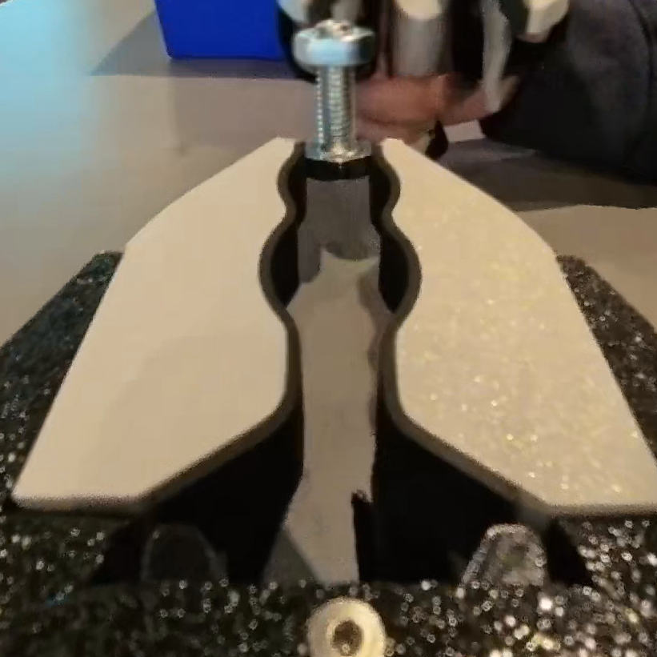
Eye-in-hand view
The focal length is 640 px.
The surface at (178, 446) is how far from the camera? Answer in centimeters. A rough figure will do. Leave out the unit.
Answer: 7
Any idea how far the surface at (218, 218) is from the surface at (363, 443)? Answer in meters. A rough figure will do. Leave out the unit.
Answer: 0.12
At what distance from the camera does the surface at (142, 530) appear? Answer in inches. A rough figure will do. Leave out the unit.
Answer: 3
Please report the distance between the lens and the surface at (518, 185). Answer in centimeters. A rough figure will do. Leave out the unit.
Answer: 31
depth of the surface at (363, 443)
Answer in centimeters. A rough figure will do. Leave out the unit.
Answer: 21
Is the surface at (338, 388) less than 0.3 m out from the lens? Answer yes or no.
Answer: yes
